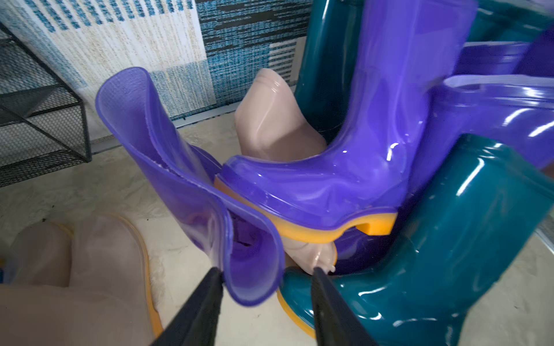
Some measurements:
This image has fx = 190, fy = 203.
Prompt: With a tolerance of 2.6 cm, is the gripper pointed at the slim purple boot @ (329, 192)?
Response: no

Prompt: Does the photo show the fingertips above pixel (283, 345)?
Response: yes

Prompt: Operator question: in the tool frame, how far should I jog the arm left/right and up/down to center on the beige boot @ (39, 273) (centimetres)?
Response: left 31.2 cm and down 15.2 cm

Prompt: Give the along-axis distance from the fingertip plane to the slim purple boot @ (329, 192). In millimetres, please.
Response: 62 mm

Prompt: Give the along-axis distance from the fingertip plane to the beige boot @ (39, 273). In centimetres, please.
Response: 11.3 cm

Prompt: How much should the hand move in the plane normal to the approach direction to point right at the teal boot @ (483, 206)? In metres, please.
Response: right 0.222 m and down 0.035 m

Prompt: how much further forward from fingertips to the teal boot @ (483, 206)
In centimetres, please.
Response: 9.8 cm

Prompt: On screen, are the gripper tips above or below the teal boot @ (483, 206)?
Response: below

